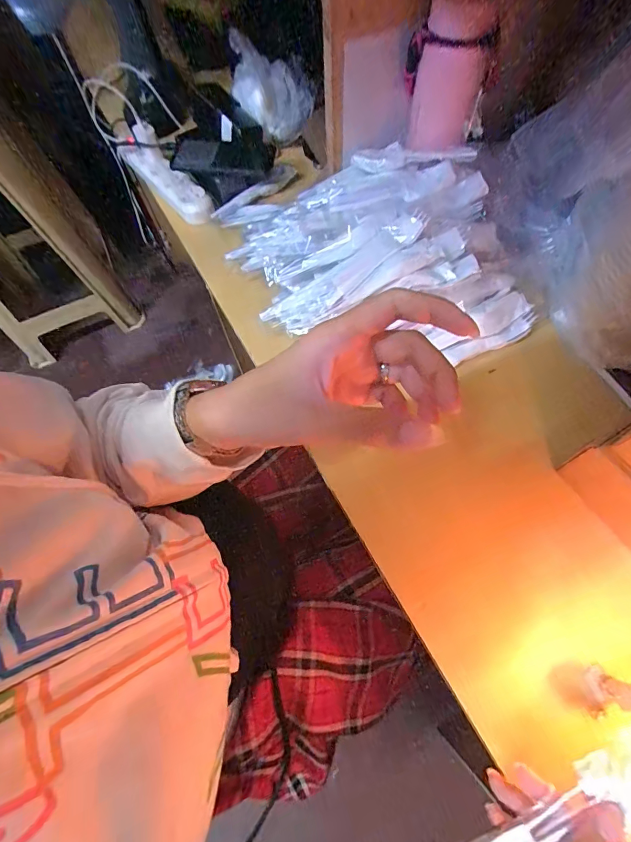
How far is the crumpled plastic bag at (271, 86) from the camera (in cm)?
65.0
